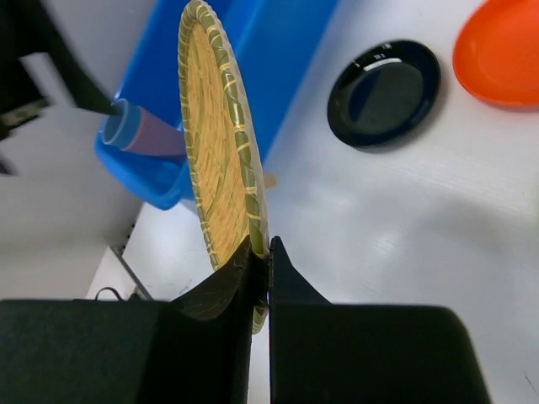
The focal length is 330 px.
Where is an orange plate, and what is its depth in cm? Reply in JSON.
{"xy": [497, 46], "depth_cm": 35.1}
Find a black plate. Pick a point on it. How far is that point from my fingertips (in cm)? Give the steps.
Where the fingertips would meet: at (263, 242), depth ~ 14.9 cm
Black plate: at (384, 93), depth ~ 42.5 cm
Forward = object depth - fingertip depth = 42.5 - 14.9 = 27.6 cm
Right of the fingertips ~ 14.5 cm
Down from the fingertips ~ -15.7 cm
Total distance = sqrt(forward**2 + right**2 + down**2) = sqrt(27.6**2 + 14.5**2 + (-15.7)**2) = 34.9 cm
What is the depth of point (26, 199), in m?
0.673
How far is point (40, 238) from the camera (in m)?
0.715
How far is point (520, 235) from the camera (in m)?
0.301
